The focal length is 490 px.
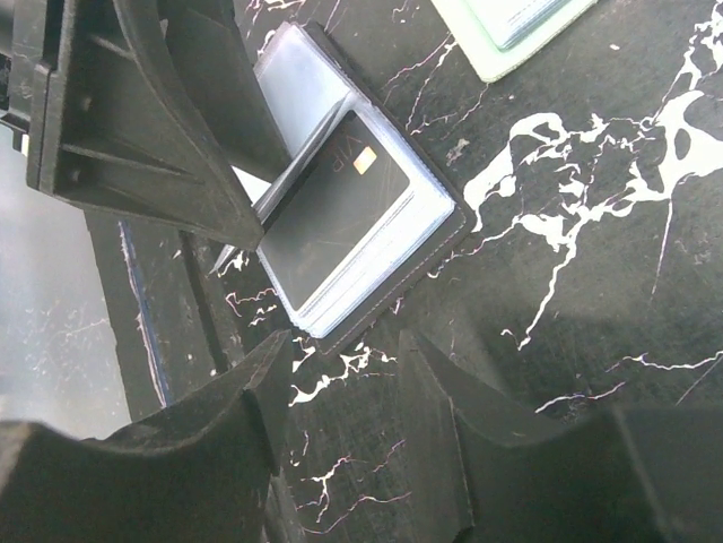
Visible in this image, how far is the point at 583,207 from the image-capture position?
0.18 m

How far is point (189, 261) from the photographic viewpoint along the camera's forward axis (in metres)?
0.35

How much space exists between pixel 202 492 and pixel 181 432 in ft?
0.05

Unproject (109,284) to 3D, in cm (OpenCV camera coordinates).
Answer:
(-22.1, 1.2, 42.2)

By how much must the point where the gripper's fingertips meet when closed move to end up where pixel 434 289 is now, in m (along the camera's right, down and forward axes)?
(0.037, -0.013, 0.067)

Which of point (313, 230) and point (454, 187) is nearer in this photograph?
point (454, 187)

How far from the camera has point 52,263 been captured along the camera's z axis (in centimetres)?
51.5

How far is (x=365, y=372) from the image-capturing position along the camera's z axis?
0.24m

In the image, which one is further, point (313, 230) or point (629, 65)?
point (313, 230)

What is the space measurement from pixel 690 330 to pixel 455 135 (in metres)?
0.12

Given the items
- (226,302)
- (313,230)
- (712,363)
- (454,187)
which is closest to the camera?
(712,363)

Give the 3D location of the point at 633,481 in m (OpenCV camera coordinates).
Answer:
(0.018, 0.014, 0.033)

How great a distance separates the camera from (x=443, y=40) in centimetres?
21.9

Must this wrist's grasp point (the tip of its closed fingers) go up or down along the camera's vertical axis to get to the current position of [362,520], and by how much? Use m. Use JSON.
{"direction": "down", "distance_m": 0.100}

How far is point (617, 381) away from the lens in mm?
168

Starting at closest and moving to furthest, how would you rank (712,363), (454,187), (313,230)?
1. (712,363)
2. (454,187)
3. (313,230)

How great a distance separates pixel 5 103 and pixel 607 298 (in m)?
0.46

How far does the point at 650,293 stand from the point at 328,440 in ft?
0.54

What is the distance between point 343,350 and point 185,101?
136mm

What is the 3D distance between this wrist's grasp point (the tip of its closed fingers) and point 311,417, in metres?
0.13

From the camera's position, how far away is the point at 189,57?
0.716 feet

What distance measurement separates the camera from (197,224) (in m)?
0.20

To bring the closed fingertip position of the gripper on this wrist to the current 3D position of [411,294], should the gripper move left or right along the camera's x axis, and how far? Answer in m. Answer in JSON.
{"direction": "right", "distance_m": 0.028}

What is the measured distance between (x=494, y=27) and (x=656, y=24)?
0.178 feet

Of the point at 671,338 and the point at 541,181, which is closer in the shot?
the point at 671,338

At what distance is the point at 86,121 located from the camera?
0.558 ft

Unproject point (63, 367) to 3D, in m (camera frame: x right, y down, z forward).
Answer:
(-0.301, 0.097, 0.484)
